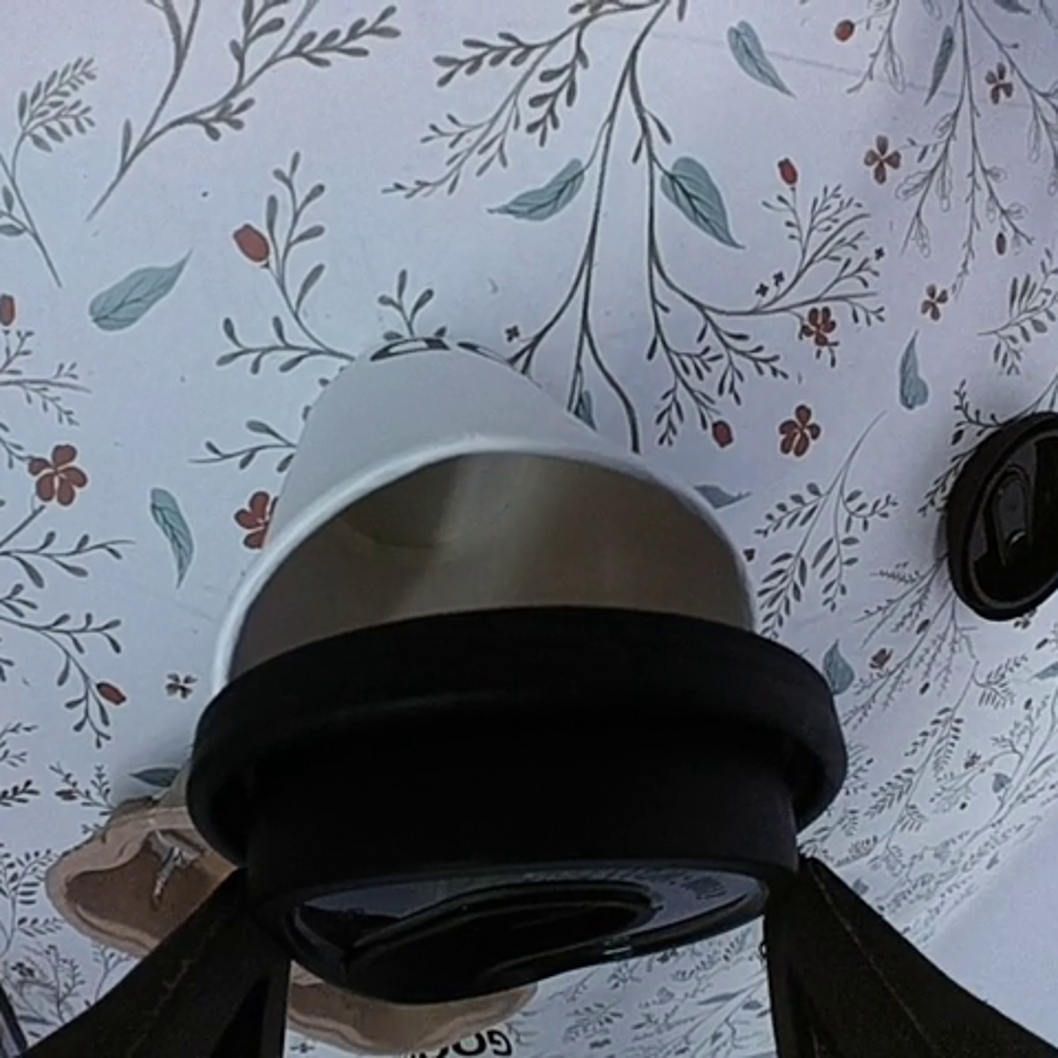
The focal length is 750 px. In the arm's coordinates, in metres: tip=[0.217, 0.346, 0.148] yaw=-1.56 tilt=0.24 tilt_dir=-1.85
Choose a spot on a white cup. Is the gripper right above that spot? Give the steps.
White cup: pixel (441, 490)
Going straight down, the gripper lands at: (526, 908)
Gap right in the picture ≈ 0.007 m (measured in the arm's xy plane; from this camera angle, the point appears left of the landing spot)
Gap up in the picture ≈ 0.009 m
Picture right, in the arm's axes = (cos(yaw), sin(yaw)) = (cos(-1.56), sin(-1.56)) = (0.011, -1.000)
Picture up, in the arm's axes = (-sin(yaw), cos(yaw)) = (1.000, 0.011)
Move = gap right · picture right + gap up · picture up = 0.007 · (0.011, -1.000) + 0.009 · (1.000, 0.011) = (0.009, -0.007) m
Goal = tip + move = (0.217, 0.346) + (0.009, -0.007) = (0.226, 0.339) m
Distance to move = √(0.009² + (-0.007)²) = 0.011 m
Lined up (within 0.02 m)? 0.011 < 0.02, so yes
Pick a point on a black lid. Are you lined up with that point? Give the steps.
Black lid: pixel (1026, 497)
Going straight down, the gripper lands at: (526, 908)
Gap right in the picture ≈ 0.249 m
Gap up in the picture ≈ -0.034 m (measured in the arm's xy plane; from this camera angle, the point appears above the landing spot)
Picture right, in the arm's axes = (cos(yaw), sin(yaw)) = (cos(-1.56), sin(-1.56)) = (0.011, -1.000)
Picture up, in the arm's axes = (-sin(yaw), cos(yaw)) = (1.000, 0.011)
Move = gap right · picture right + gap up · picture up = 0.249 · (0.011, -1.000) + (-0.034) · (1.000, 0.011) = (-0.031, -0.249) m
Goal = tip + move = (0.217, 0.346) + (-0.031, -0.249) = (0.186, 0.097) m
Distance to move = √((-0.031)² + (-0.249)²) = 0.251 m
Lined up (within 0.02 m)? 0.251 ≥ 0.02, so no
